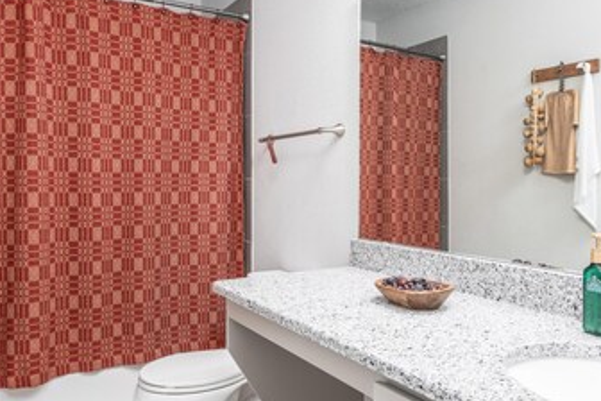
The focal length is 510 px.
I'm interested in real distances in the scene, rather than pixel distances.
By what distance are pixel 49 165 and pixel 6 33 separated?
1.87ft

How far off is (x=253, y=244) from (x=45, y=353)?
1.01 metres

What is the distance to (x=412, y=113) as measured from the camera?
1669 millimetres

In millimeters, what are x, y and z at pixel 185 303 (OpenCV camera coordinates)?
(-552, 501, 2602)

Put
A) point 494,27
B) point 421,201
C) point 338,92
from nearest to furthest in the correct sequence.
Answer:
point 494,27, point 421,201, point 338,92

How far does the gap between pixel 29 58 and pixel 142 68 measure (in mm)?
455

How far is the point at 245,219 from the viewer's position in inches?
109

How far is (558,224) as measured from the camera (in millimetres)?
1199

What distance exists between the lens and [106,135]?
95.5 inches

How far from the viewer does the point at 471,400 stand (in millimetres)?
722

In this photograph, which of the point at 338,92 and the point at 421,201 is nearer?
the point at 421,201

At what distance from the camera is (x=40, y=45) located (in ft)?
7.47

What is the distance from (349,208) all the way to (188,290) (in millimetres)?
1080

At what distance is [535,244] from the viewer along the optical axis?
49.3 inches

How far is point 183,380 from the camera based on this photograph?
186cm

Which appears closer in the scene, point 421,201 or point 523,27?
point 523,27

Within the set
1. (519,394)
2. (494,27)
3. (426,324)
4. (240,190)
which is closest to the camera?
(519,394)

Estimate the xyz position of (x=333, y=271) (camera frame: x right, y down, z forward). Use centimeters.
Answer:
(13, 25, 183)

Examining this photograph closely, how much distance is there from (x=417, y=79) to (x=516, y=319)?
2.75 ft

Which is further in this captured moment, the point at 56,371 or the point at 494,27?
the point at 56,371

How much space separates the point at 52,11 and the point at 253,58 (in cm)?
90

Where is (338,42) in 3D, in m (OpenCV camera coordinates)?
(0.15, -0.61, 1.94)

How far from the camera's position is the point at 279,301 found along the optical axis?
1.37 meters
